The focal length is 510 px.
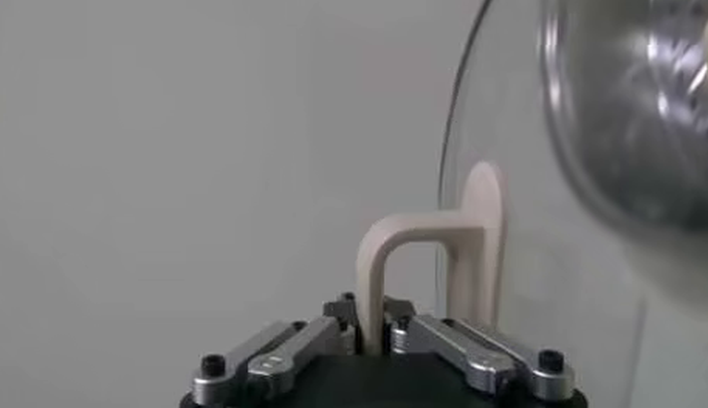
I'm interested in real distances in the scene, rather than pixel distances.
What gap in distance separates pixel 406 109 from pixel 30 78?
41.3cm

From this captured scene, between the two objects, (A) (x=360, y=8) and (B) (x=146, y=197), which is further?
(B) (x=146, y=197)

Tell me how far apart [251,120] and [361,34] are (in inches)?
5.82

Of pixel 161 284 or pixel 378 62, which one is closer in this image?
pixel 378 62

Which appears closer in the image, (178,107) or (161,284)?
(178,107)

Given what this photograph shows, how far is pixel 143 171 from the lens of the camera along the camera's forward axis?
564 millimetres

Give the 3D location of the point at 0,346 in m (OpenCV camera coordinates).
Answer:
(-0.443, 0.178, 0.623)

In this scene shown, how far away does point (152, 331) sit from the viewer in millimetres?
615

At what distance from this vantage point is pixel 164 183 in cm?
56.8

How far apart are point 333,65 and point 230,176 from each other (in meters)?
0.166

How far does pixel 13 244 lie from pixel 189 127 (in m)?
0.261

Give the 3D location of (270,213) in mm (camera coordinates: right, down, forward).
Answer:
(-95, 10, 577)

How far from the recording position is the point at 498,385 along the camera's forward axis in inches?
6.10

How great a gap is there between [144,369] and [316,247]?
271 mm

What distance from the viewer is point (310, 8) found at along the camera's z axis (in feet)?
1.706

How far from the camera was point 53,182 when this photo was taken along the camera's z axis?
1.865ft

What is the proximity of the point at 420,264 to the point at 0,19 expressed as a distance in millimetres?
532

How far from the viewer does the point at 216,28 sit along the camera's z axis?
0.525 meters

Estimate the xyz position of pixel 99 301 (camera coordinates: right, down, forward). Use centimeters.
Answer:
(-30.6, 11.7, 60.5)

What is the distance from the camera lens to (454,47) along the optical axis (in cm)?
53.1

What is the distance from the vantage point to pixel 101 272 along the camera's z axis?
596 mm
